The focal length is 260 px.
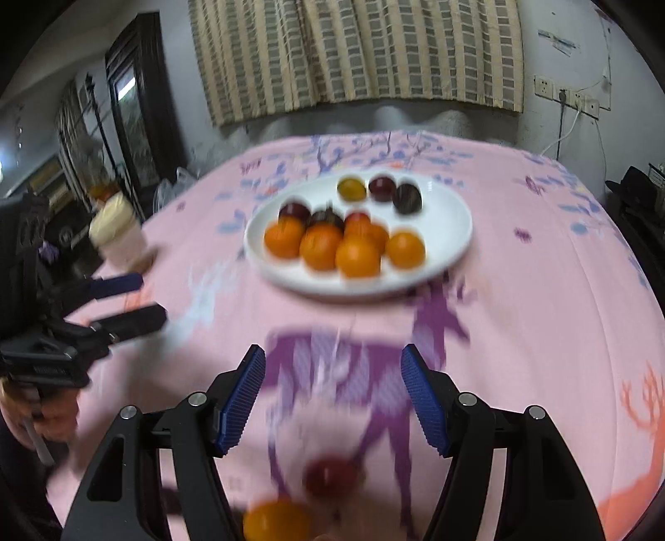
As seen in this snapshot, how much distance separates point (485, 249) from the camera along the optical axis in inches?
9.63

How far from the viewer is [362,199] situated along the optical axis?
0.34 meters

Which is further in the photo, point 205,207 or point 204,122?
point 204,122

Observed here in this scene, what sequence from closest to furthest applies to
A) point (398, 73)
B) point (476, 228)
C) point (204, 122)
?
point (476, 228)
point (398, 73)
point (204, 122)

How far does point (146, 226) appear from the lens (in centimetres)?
44.0

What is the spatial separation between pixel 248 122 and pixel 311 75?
0.53 metres

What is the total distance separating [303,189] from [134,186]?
187.5 cm

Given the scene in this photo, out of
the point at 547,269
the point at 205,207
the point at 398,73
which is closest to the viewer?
the point at 547,269

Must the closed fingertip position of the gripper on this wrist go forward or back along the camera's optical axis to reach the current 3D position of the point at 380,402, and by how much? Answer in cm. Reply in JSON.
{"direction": "forward", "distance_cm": 2.8}

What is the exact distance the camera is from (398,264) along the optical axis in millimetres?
221

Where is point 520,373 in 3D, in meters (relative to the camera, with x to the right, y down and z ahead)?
(0.138, 0.066, 0.145)

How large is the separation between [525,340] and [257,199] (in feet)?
1.41

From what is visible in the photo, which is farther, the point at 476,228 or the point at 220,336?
the point at 476,228

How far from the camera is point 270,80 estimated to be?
772mm

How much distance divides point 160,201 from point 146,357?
1.19m

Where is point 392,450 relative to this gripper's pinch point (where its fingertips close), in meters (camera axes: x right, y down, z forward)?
(0.035, 0.067, 0.003)

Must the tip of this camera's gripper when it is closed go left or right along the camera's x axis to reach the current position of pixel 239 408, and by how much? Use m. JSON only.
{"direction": "left", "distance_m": 0.035}

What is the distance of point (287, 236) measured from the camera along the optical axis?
0.25 meters

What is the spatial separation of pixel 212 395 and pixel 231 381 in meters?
0.01

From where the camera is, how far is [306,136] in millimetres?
1066

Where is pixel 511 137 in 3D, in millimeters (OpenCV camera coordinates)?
(717, -589, 724)

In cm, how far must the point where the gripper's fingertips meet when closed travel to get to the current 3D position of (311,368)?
6.4

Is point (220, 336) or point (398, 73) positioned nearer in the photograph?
point (220, 336)

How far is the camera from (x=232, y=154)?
3.726 ft

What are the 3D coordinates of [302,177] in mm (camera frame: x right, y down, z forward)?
(-59, -195, 441)

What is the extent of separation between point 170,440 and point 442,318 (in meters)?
0.20

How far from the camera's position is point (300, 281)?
0.20 metres
